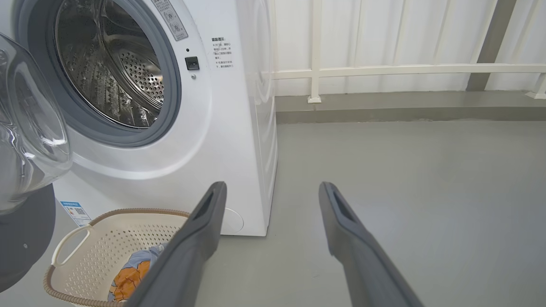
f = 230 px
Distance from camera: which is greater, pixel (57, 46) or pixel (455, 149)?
Pixel (455, 149) is the more distant one.
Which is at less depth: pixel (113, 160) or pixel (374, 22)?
Closer: pixel (113, 160)
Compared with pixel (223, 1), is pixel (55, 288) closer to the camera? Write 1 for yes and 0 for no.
0
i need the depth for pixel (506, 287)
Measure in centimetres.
46.8 cm from the camera.
